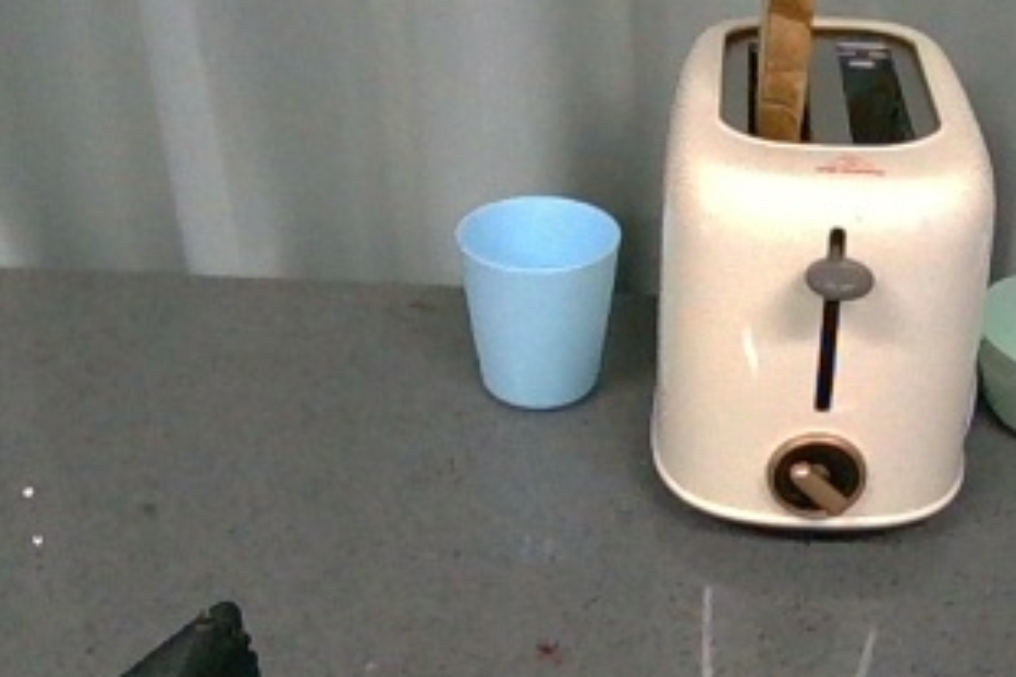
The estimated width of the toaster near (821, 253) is 12.7cm.
